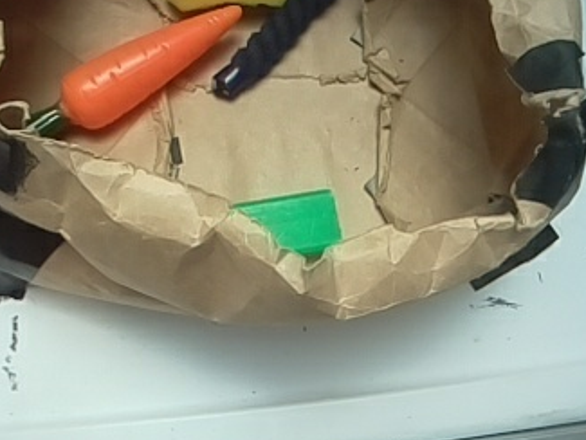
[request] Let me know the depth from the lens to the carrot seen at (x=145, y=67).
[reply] Maybe 0.283m.
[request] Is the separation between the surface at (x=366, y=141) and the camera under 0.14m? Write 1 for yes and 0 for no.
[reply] 0
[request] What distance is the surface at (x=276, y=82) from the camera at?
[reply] About 0.314m.
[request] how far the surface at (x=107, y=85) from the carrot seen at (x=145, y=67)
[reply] 0.020m or so.
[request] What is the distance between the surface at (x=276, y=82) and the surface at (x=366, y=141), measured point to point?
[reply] Roughly 0.055m.
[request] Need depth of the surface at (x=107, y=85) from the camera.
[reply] The depth is 0.277m.
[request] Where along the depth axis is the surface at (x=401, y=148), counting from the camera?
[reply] That's 0.312m.
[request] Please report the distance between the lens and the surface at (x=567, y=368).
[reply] 0.300m from the camera.
